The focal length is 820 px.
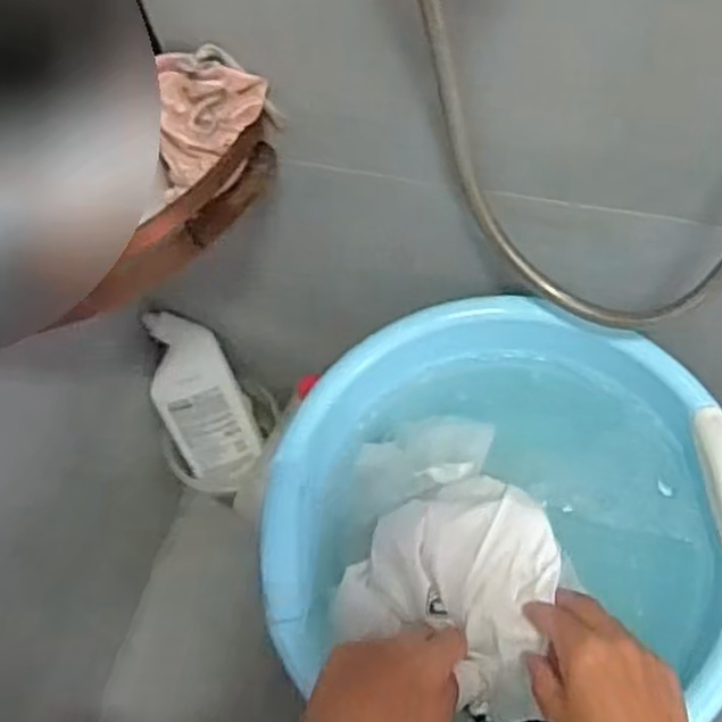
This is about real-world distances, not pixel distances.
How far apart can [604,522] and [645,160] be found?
0.279 m

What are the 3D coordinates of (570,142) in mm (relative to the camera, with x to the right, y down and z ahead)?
(140, -147, 527)

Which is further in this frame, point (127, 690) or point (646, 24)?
point (127, 690)

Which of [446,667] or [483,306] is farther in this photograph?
[483,306]

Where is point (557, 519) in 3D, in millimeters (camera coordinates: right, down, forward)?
(153, 121, 638)

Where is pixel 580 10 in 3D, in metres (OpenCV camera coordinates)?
(0.127, -0.204, 0.447)

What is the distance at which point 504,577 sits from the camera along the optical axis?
1.976 feet

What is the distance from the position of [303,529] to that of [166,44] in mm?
353

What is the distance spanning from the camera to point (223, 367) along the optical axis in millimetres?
962

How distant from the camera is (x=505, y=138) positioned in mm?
534

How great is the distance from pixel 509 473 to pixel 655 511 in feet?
0.386

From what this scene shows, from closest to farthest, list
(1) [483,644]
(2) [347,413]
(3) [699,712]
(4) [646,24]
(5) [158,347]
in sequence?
(4) [646,24] < (3) [699,712] < (1) [483,644] < (2) [347,413] < (5) [158,347]

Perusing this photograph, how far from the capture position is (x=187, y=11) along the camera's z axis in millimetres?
541

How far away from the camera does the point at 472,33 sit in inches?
18.57

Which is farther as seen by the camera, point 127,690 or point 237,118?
point 127,690

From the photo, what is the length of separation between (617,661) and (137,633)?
0.687 metres

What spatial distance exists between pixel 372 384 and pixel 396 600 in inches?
6.54

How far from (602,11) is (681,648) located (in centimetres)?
43.7

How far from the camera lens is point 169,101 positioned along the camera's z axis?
510mm

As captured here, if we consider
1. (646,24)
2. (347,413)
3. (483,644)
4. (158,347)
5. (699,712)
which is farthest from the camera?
(158,347)

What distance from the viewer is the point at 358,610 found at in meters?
0.609

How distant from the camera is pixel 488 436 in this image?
2.255 ft

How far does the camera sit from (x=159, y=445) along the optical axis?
103.3 centimetres
